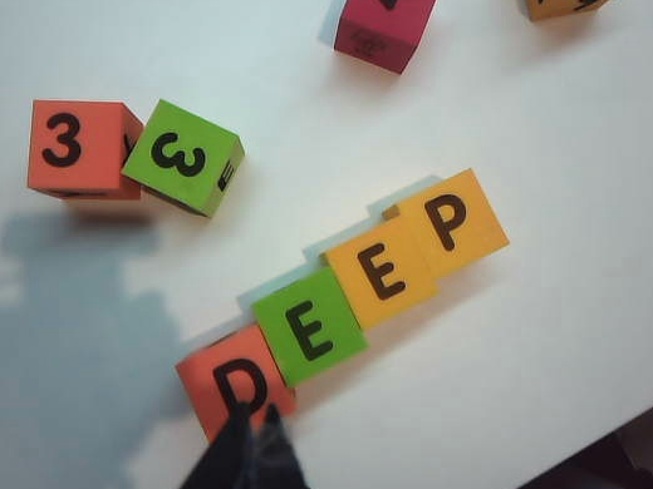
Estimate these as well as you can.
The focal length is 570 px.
In reality, the green block seen at (307, 321) is 5 cm wide.
From the viewpoint of this photo, the green block seen at (307, 321) is 32 cm away.
